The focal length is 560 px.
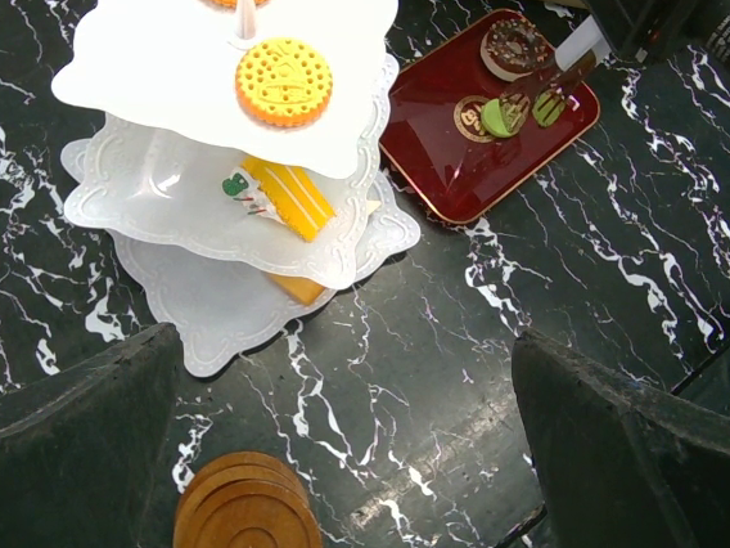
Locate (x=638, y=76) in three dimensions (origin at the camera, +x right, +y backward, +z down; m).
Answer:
(0.320, -0.651, -0.232)

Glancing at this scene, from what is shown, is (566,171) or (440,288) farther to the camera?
(566,171)

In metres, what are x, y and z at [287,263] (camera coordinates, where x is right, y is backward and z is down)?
(-0.053, -0.376, -0.007)

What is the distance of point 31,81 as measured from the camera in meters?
0.52

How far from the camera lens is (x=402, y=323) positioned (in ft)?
1.73

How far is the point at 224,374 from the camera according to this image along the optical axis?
487 millimetres

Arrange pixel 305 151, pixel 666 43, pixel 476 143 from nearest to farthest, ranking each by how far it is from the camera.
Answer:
1. pixel 305 151
2. pixel 666 43
3. pixel 476 143

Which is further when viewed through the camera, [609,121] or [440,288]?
[609,121]

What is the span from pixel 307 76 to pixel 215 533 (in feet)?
1.13

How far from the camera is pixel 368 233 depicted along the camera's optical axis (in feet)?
1.71

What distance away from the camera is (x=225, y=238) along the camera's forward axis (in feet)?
1.20

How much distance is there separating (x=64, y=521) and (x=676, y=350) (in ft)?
2.00

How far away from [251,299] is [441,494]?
9.52 inches

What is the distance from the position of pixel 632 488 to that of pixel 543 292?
1.624 feet

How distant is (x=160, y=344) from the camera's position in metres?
0.13

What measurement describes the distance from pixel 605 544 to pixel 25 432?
0.09m

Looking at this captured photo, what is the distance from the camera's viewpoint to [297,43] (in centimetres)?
27.9

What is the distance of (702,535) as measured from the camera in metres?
0.07

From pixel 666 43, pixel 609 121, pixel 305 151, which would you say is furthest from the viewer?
pixel 609 121

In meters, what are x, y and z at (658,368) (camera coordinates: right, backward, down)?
(0.296, -0.564, 0.095)

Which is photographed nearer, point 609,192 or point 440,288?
point 440,288

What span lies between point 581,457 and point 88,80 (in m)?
0.26

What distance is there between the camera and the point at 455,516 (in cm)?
49.4
